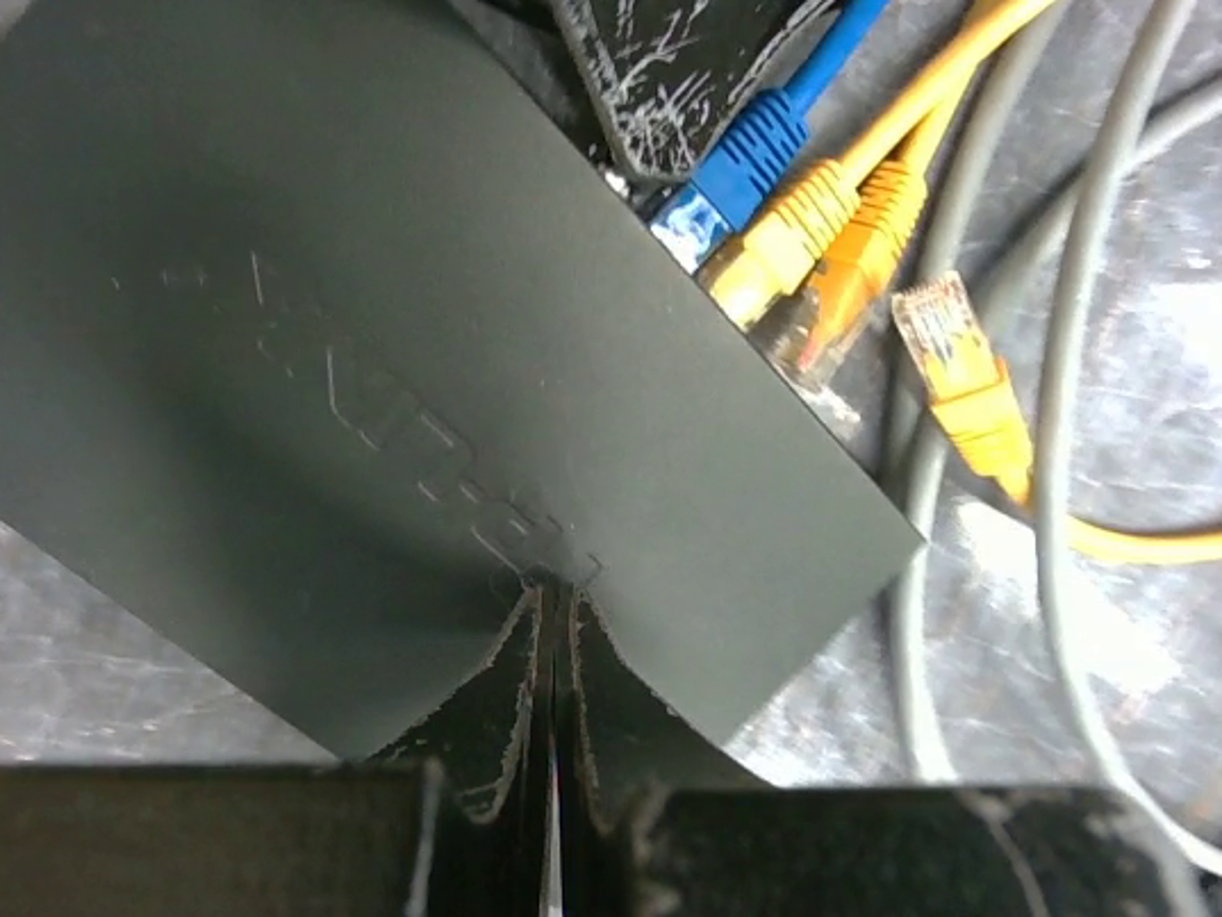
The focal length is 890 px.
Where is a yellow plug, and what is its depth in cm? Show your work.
Position in the image: (768, 262)
Edge pixels: (760, 216), (810, 269)
Size in the image = sqrt((810 - 760)**2 + (269 - 216)**2) = 73 px
Physical size ~ 1.3 cm
Distance = focal length * physical size / size in the image = 890 * 1.3 / 73 = 15.8 cm
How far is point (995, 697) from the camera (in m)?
0.211
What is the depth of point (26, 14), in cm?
11.5
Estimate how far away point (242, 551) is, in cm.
13.9
